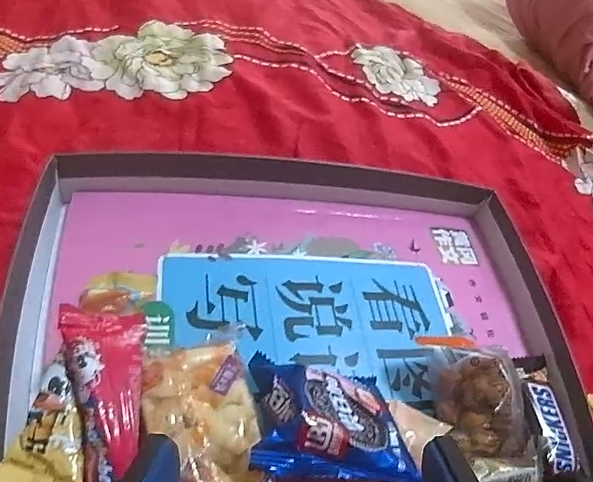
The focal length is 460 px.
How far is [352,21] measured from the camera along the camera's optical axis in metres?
0.50

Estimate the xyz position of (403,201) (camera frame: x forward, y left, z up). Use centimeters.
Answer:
(31.8, -7.4, 2.9)

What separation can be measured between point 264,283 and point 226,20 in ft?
1.03

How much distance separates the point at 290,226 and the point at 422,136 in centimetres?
16.9

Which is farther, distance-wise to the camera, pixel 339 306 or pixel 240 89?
pixel 240 89

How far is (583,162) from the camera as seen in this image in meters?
0.44

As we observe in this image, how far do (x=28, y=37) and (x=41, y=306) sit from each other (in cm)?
29.9

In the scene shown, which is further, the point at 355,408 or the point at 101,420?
the point at 355,408

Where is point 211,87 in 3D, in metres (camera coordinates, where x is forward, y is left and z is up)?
(0.350, 0.066, 0.123)

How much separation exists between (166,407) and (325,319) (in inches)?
4.17

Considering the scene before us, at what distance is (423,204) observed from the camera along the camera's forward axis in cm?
32.3

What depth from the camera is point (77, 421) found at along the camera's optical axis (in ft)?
0.51

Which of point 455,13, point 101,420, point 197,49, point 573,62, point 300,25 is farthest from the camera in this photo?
point 455,13

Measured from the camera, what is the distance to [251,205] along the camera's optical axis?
29.0 cm

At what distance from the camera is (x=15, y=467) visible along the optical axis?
14.1cm

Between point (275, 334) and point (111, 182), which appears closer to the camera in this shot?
point (275, 334)

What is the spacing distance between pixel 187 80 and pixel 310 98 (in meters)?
0.10

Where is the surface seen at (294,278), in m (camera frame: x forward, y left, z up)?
(0.260, 0.001, -0.021)

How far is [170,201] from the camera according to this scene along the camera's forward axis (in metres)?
0.28

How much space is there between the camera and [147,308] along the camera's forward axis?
0.745 ft

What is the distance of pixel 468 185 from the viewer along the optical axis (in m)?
0.32

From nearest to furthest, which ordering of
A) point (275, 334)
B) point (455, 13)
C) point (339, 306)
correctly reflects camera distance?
point (275, 334) → point (339, 306) → point (455, 13)

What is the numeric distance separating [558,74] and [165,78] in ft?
2.12
